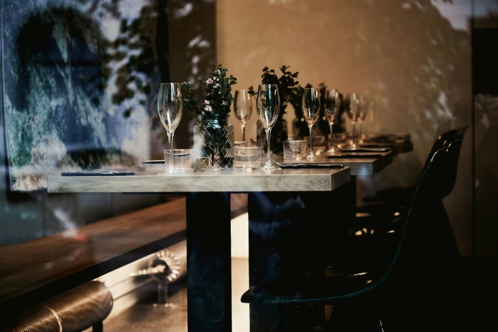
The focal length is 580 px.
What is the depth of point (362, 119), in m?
3.864
